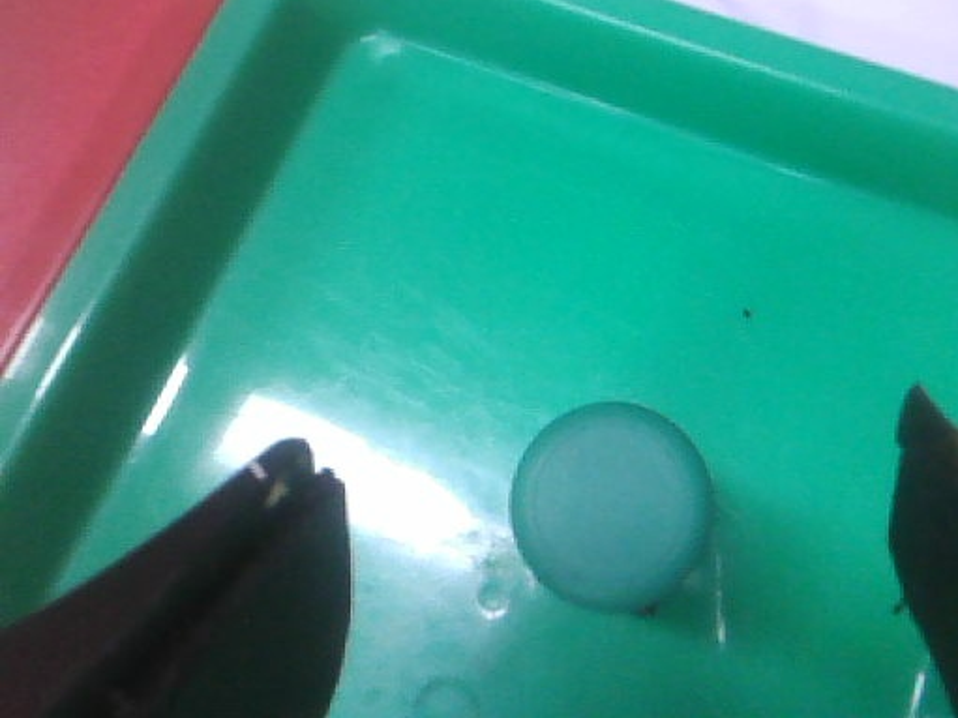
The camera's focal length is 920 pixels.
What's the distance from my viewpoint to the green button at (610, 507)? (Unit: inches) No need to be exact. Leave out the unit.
7
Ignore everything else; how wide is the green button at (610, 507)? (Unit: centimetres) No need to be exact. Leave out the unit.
4
